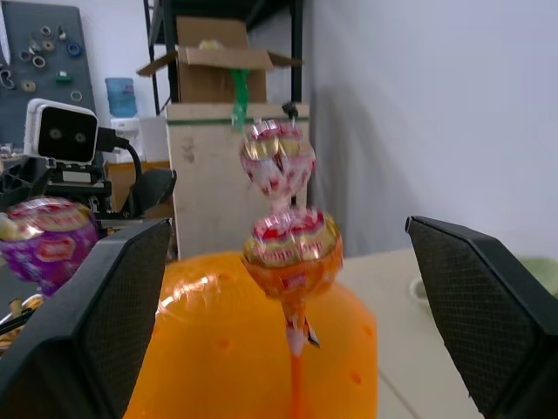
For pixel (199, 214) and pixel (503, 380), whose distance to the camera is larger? Pixel (199, 214)
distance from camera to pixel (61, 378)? 5.7cm
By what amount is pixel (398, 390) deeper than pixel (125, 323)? 30.8cm
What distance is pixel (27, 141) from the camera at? 24.8cm
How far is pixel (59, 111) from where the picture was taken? 26.0cm
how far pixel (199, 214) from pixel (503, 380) 94.4cm
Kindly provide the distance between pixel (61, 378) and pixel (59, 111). 26.1cm
